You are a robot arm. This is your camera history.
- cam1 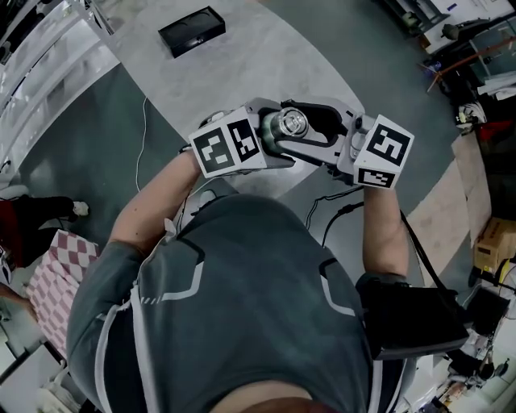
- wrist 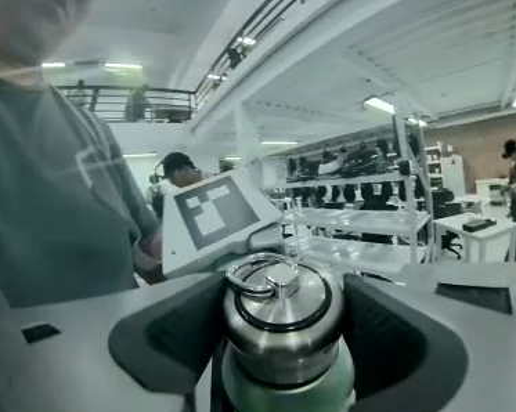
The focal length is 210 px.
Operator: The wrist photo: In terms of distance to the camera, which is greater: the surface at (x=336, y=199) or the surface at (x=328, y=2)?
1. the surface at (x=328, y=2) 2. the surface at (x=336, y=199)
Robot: 2.
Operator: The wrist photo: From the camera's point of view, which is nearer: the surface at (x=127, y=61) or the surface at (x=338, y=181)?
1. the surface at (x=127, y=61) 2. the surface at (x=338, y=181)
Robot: 2.
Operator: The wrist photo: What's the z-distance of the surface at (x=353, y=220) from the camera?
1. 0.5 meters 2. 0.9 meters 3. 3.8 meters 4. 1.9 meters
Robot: 4.
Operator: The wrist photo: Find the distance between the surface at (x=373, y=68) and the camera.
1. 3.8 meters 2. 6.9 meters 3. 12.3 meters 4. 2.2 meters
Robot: 4.
